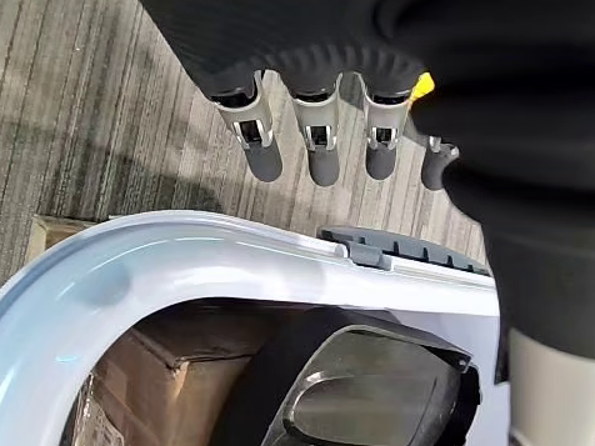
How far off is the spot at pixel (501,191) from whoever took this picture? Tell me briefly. 0.055 m from the camera.
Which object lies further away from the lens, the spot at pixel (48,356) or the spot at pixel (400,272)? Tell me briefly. the spot at pixel (400,272)
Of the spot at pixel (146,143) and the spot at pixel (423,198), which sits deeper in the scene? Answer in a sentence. The spot at pixel (423,198) is the farther one.
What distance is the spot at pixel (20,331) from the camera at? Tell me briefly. Roughly 0.102 m.
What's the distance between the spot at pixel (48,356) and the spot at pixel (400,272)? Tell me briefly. roughly 0.146 m
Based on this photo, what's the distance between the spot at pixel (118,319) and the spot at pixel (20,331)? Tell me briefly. approx 0.021 m
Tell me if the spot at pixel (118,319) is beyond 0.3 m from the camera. no
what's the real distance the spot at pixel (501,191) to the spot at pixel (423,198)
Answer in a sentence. My estimate is 0.908 m.
